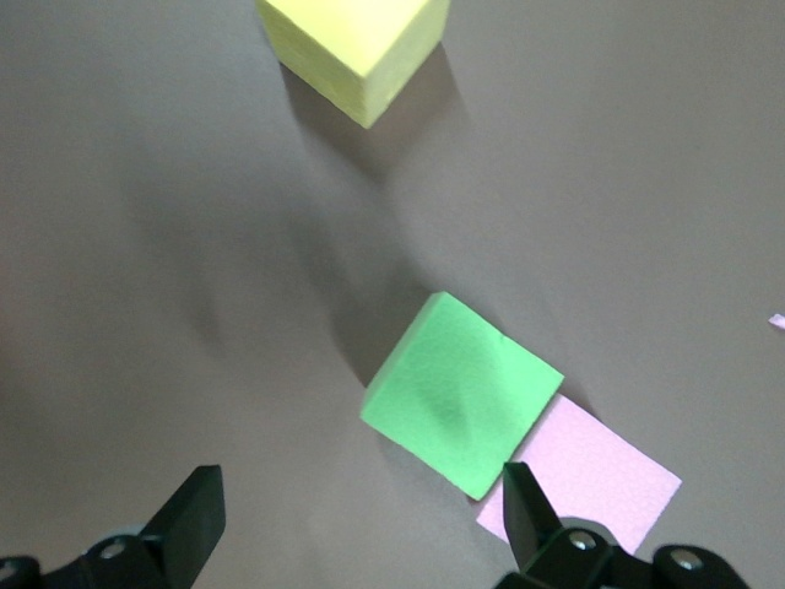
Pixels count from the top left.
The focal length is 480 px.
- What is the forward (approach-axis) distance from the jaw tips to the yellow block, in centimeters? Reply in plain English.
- 4.0 centimeters or so.
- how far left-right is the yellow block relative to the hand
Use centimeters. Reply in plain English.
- 0.3 centimeters left.
